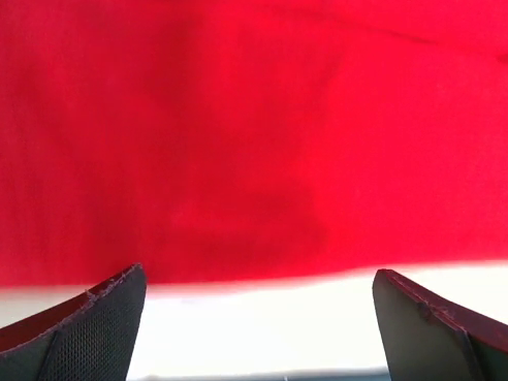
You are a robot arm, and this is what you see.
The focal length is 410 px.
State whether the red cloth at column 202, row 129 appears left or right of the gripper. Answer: left
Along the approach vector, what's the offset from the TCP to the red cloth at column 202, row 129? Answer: about 3.8 centimeters
